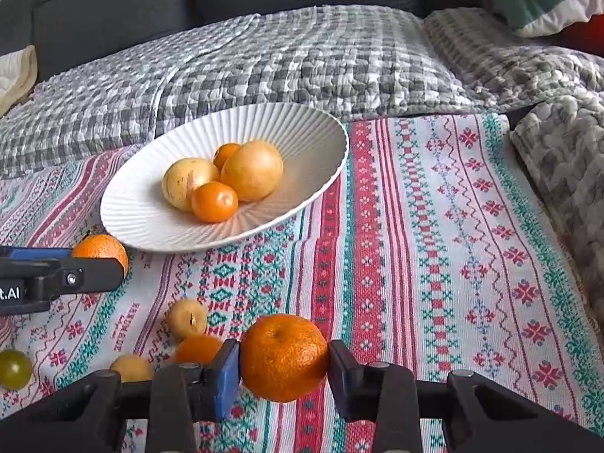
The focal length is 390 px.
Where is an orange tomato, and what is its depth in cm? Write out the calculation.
Pixel: (213, 201)
Endpoints: (214, 181), (214, 222)
Apparent size = 222 - 181 = 41 px
Actual size ~ 3.0 cm
Distance = focal length * actual size / apparent size = 390 * 3.0 / 41 = 28.5 cm
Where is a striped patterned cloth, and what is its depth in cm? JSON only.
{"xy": [430, 259], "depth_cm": 22.4}
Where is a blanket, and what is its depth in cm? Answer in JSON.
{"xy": [356, 64], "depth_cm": 37.7}
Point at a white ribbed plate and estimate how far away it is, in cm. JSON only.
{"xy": [310, 141], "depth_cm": 31.6}
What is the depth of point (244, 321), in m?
0.234
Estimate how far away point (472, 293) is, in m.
0.205
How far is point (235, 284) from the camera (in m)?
0.252
